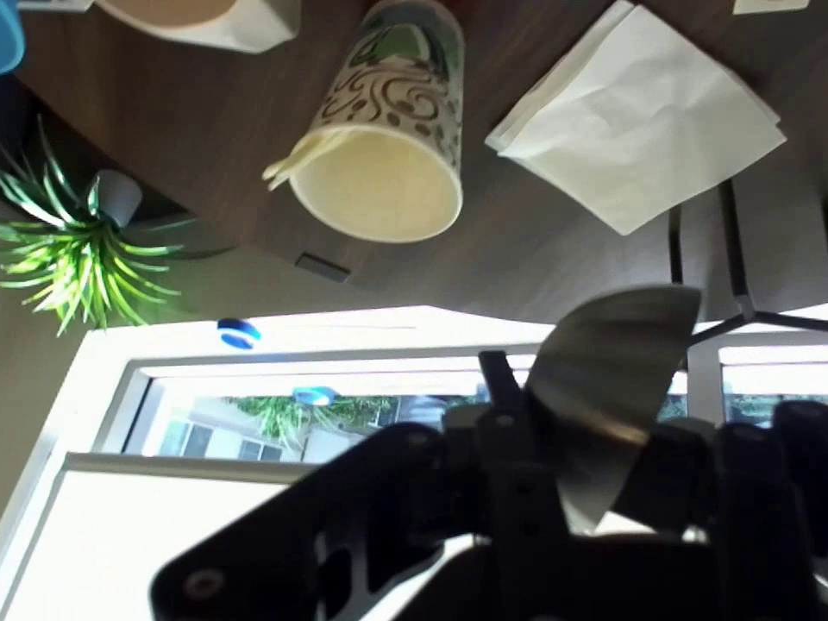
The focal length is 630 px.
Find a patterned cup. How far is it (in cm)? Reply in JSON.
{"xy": [395, 96], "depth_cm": 29.1}
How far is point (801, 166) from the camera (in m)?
0.40
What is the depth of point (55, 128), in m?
1.04
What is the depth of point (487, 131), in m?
0.42
